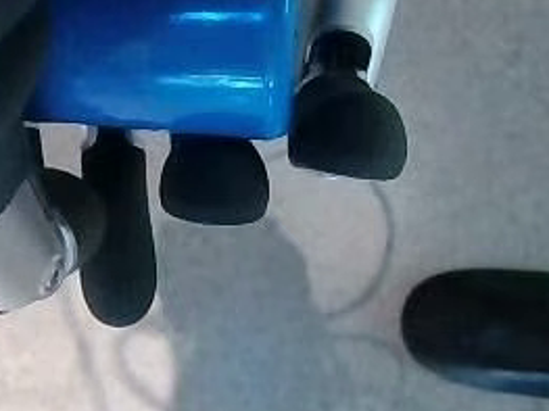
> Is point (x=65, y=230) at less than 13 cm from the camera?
Yes.
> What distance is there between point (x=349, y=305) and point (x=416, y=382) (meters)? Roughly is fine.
0.06 m.
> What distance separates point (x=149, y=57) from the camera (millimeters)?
88 mm.
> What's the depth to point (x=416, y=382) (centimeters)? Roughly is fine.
43 cm.
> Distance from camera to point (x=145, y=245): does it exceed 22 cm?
No.
